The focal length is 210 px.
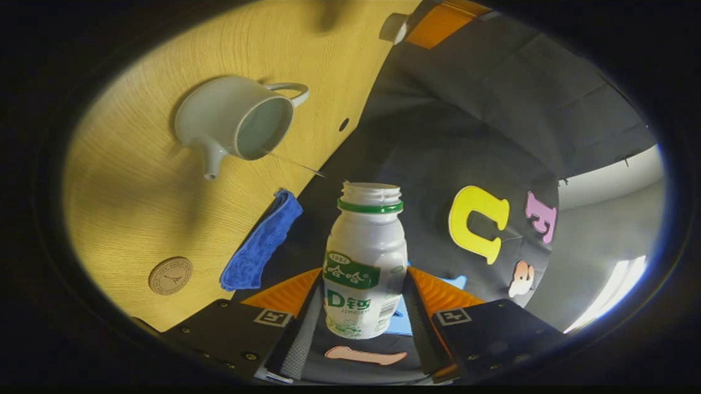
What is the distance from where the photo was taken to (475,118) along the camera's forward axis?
0.692 metres

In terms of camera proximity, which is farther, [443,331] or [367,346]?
[367,346]

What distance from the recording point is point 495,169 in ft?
2.234

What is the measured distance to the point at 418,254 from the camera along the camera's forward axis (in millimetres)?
568

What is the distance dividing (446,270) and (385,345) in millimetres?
310

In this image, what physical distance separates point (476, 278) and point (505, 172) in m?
0.501

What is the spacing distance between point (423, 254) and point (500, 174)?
0.504 meters

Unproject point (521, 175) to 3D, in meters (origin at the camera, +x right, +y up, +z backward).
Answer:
(0.734, 0.126, -0.669)

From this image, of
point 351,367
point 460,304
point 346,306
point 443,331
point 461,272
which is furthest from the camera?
point 461,272

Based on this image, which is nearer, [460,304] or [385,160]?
[460,304]

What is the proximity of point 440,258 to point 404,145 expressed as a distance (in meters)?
0.457

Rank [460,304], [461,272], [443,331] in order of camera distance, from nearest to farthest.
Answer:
[443,331]
[460,304]
[461,272]

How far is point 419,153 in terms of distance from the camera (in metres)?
0.714

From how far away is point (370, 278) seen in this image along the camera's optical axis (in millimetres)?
111

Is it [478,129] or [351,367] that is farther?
[478,129]

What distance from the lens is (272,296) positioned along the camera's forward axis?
3.84 inches

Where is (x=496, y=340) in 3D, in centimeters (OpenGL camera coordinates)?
(5.5, -6.0, -4.4)

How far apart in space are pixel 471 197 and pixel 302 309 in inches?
29.03

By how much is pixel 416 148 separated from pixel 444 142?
0.388 feet

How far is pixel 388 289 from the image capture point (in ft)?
0.384

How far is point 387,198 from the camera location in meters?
0.113

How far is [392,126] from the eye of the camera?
2.374 ft

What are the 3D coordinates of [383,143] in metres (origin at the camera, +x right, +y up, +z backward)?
(0.118, 0.223, -0.727)
